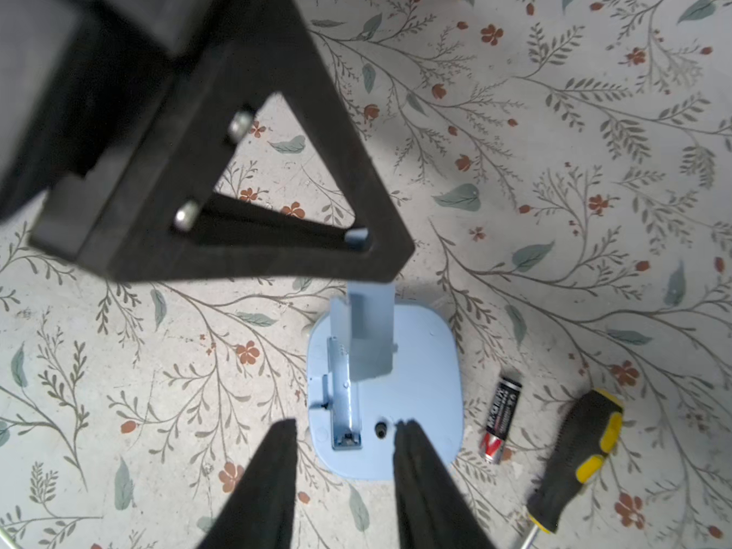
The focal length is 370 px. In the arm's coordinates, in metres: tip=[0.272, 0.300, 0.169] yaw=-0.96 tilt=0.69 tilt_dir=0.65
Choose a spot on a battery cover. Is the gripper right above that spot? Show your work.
Battery cover: pixel (371, 333)
Where the gripper would land: (359, 367)
Offset right in the picture ≈ 0.006 m
Offset up in the picture ≈ 0.025 m
Picture right, in the arm's axes = (cos(yaw), sin(yaw)) = (cos(-0.96), sin(-0.96)) = (0.574, -0.819)
Picture up, in the arm's axes = (-sin(yaw), cos(yaw)) = (0.819, 0.574)
Move = offset right * picture right + offset up * picture up = 0.006 * (0.574, -0.819) + 0.025 * (0.819, 0.574) = (0.024, 0.009) m
New position = tip + move = (0.272, 0.300) + (0.024, 0.009) = (0.296, 0.309) m
Distance to move = sqrt(0.024^2 + 0.009^2) = 0.026 m
Lined up (within 0.02 m)? 0.026 >= 0.02, so no
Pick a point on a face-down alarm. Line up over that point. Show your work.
Face-down alarm: pixel (425, 364)
Where the gripper would land: (359, 367)
Offset right in the picture ≈ 0.038 m
Offset up in the picture ≈ 0.006 m
Picture right, in the arm's axes = (cos(yaw), sin(yaw)) = (cos(-0.96), sin(-0.96)) = (0.574, -0.819)
Picture up, in the arm's axes = (-sin(yaw), cos(yaw)) = (0.819, 0.574)
Move = offset right * picture right + offset up * picture up = 0.038 * (0.574, -0.819) + 0.006 * (0.819, 0.574) = (0.027, -0.028) m
New position = tip + move = (0.272, 0.300) + (0.027, -0.028) = (0.299, 0.272) m
Distance to move = sqrt(0.027^2 + (-0.028)^2) = 0.039 m
Lined up before moving (within 0.02 m)? 0.039 >= 0.02, so no
